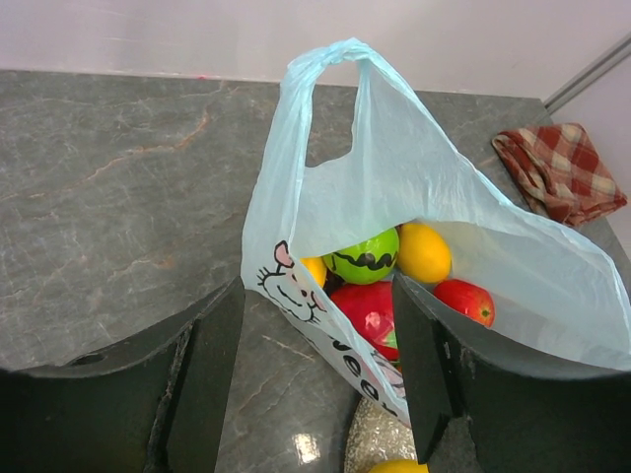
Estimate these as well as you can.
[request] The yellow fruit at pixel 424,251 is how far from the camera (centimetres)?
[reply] 42.7
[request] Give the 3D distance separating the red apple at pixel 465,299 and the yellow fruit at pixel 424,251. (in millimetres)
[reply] 72
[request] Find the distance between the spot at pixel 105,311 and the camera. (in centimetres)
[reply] 38.8
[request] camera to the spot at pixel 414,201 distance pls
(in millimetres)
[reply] 344
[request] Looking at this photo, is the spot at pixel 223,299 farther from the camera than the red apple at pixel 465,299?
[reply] no
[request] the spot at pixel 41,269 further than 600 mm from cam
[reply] no
